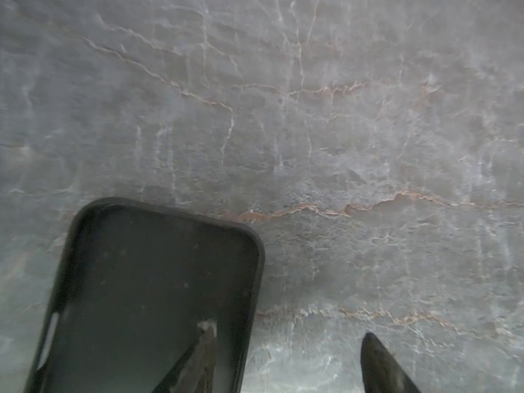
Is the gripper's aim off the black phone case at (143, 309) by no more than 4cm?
no
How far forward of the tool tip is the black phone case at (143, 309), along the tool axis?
1cm
